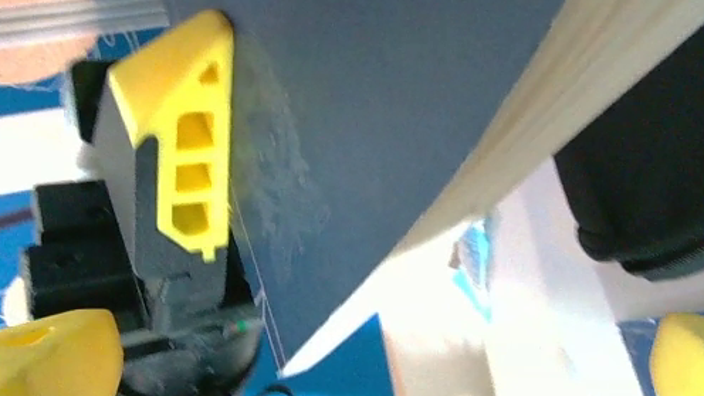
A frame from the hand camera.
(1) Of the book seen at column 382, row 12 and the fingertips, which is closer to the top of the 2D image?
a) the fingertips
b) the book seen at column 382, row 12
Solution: b)
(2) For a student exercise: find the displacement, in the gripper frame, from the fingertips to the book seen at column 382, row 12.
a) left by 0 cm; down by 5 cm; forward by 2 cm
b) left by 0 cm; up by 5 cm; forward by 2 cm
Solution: b)
